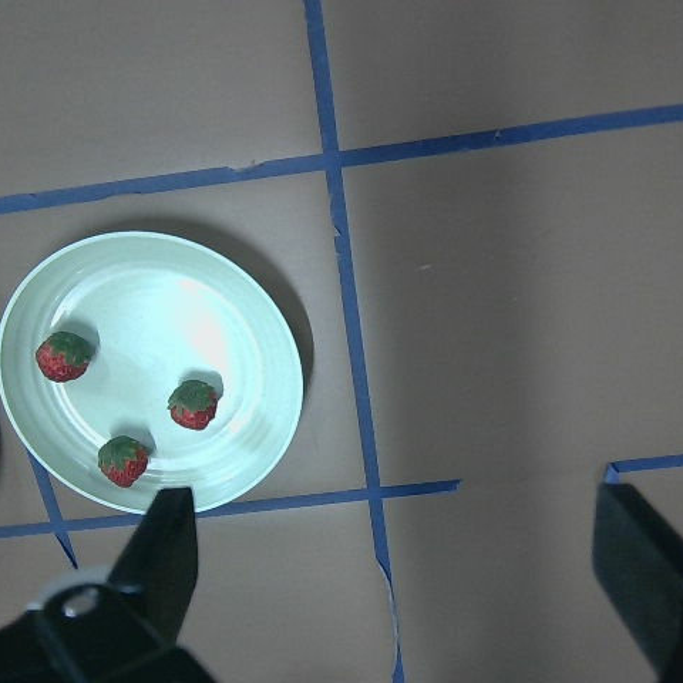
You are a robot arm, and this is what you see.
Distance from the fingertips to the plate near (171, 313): 12.0 inches.
